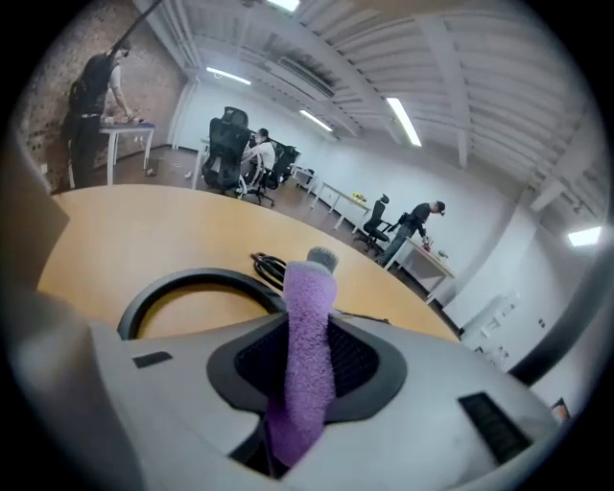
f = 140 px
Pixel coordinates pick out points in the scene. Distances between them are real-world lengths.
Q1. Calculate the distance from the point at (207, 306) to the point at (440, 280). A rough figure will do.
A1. 3.5 m

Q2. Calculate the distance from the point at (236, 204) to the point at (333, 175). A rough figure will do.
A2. 5.1 m

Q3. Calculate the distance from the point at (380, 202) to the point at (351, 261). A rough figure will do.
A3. 2.9 m

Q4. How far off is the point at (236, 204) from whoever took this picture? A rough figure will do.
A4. 0.3 m

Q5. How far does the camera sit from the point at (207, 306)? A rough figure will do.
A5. 0.1 m

